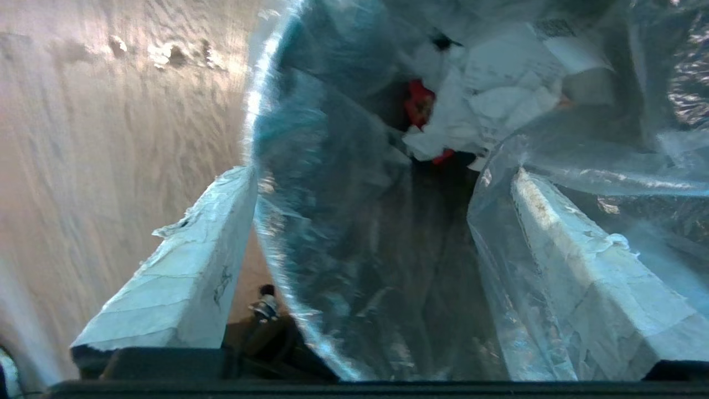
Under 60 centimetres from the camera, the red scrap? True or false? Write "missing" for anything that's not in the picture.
True
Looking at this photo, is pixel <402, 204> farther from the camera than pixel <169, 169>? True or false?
False
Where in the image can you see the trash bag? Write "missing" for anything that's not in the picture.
<344, 221>
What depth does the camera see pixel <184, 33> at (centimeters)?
48 centimetres
